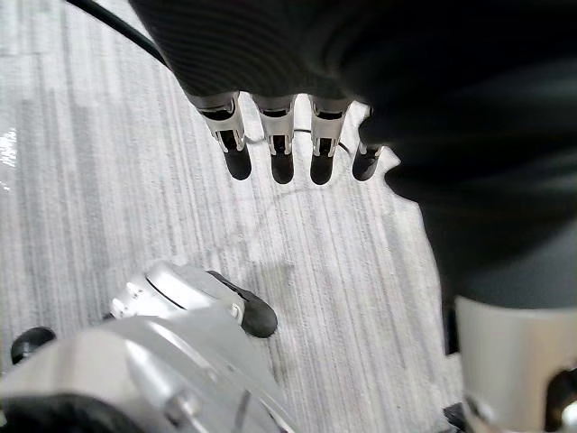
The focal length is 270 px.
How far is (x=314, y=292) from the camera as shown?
1.875 feet

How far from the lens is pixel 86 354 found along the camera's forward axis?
0.127m

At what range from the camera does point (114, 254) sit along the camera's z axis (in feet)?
1.642

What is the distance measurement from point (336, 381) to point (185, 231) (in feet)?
1.407

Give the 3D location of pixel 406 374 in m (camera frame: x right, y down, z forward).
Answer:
(0.230, 0.316, 0.582)

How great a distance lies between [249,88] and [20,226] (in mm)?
619

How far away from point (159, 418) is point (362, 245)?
1.757 ft

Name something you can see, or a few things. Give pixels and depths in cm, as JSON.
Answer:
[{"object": "floor", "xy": [100, 180], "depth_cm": 51.4}]

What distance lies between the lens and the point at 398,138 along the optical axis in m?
0.059

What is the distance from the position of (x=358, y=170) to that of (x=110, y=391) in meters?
0.165

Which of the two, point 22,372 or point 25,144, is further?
point 25,144

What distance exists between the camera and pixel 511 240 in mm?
53

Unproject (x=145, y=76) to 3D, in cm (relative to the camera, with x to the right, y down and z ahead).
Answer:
(-31.8, -31.3, 55.7)

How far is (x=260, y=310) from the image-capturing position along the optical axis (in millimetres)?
528

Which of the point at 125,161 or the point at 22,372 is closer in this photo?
the point at 22,372

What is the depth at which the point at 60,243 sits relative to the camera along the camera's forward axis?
0.484 m

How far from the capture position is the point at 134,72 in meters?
0.553
